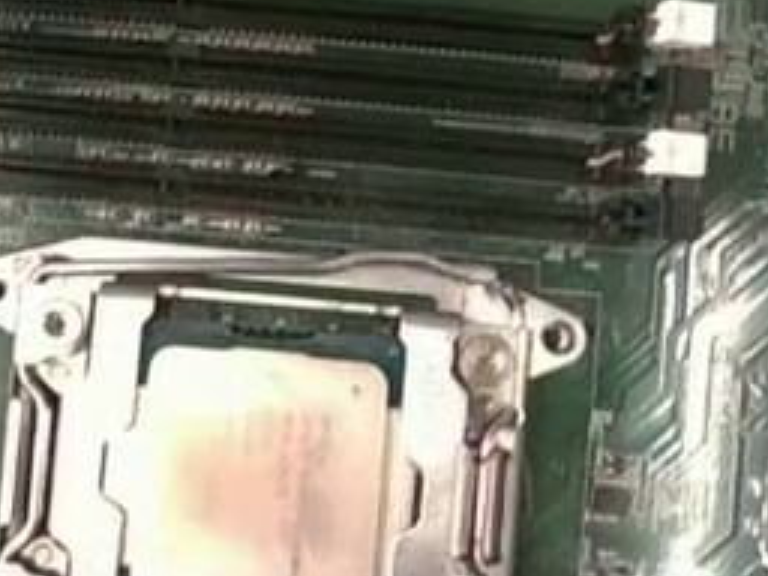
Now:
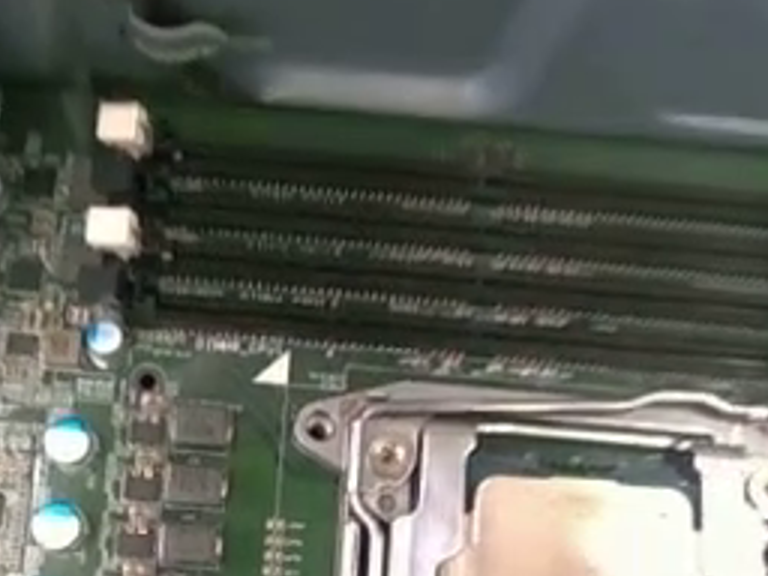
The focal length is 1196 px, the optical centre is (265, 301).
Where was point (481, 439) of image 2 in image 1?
[161, 304]
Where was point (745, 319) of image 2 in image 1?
[482, 164]
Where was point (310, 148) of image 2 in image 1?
out of view
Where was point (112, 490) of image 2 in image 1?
out of view
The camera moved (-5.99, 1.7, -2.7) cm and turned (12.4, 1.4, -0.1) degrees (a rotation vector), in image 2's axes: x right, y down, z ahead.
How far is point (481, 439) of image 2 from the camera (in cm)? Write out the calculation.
Same point in image 1: (161, 304)
Lens distortion: small
Without the rotation = (161, 304) rotated by (-12.4, -1.4, 0.1) degrees = (128, 567)
Parallax in x = 128 − 481 = -353 px
Pixels from centre = 128 − 265 = -137 px
Depth = (focal length × move right − pixels from centre × move ahead) / parallax = (1196 × (-5.99) − (-137) × (-2.7)) / (-353) = (-7164.04 − 369.9) / (-353) = -7533.94 / (-353) = 21.3 cm
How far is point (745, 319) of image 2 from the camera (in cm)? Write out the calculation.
Same point in image 1: (482, 164)
Lens distortion: small
Without the rotation = (482, 164) rotated by (-12.4, -1.4, 0.1) degrees = (452, 424)
Parallax in x = 452 − 745 = -293 px
Pixels from centre = 452 − 265 = 187 px
Depth = (focal length × move right − pixels from centre × move ahead) / parallax = (1196 × (-5.99) − 187 × (-2.7)) / (-293) = (-7164.04 − (-504.9)) / (-293) = -6659.14 / (-293) = 22.7 cm
